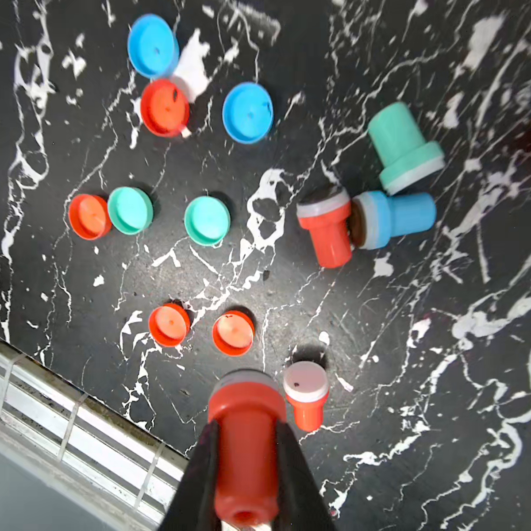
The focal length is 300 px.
<question>How much jaw opening does the red cap near (165,111) require (centimetres)?</question>
<answer>Just about 2.7 cm.</answer>
